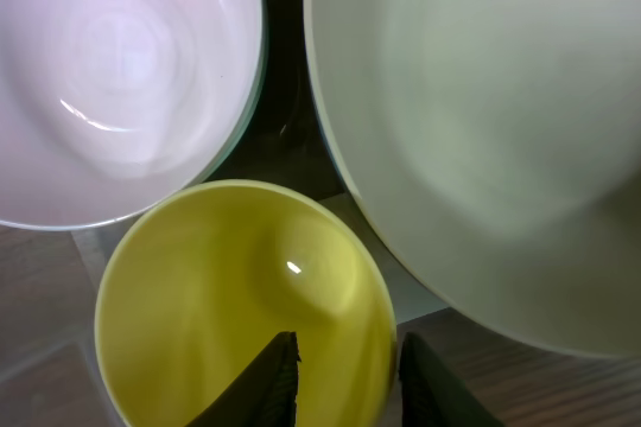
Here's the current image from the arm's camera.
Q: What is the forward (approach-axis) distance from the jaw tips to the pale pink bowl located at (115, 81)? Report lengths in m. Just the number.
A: 0.082
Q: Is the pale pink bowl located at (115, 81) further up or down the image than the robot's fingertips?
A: up
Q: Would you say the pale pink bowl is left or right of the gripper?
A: left
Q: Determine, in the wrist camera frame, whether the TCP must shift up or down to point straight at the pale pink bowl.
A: up
